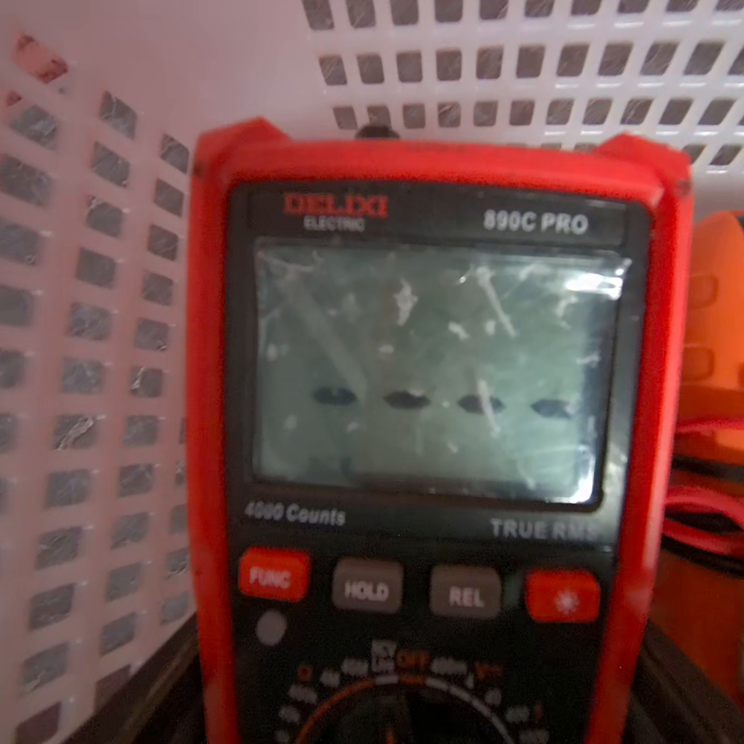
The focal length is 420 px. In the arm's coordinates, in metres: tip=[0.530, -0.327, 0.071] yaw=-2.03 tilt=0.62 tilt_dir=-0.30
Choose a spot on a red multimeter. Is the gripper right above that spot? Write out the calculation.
Red multimeter: at (421, 547)
Going straight down, the gripper lands at: (412, 605)
Error right in the image ≈ 0.005 m
Error up in the image ≈ 0.021 m
Image right, in the arm's axes = (cos(yaw), sin(yaw)) = (cos(-2.03), sin(-2.03)) = (-0.443, -0.896)
Image up, in the arm's axes = (-sin(yaw), cos(yaw)) = (0.896, -0.443)
Move = error right × image right + error up × image up = 0.005 × (-0.443, -0.896) + 0.021 × (0.896, -0.443) = (0.017, -0.014) m
Goal = tip + move = (0.530, -0.327) + (0.017, -0.014) = (0.547, -0.341) m
Length of the move = √(0.017² + (-0.014)²) = 0.022 m
Lined up (within 0.02 m)? 0.022 ≥ 0.02, so no
